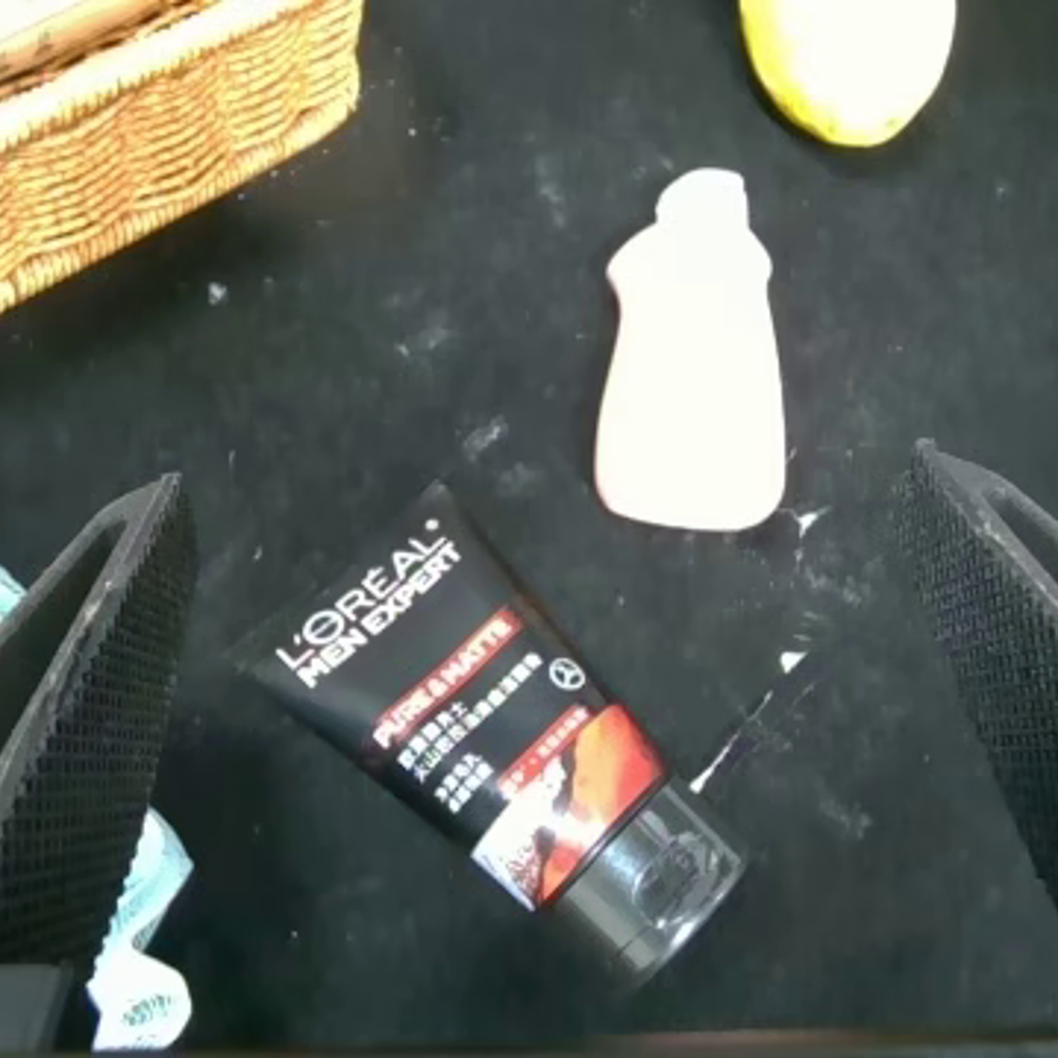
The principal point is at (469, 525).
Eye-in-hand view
[request] Along the camera axes (x right, y down, z forward), how far is the lemon from the camera in each direction? Give signed values in mm.
[reply] (123, -155, 310)
[request] Roughly where is the black face-wash tube relative to the camera, in mm? Use x right, y down, z forward for the axes and give x, y, z.
[reply] (-13, 34, 238)
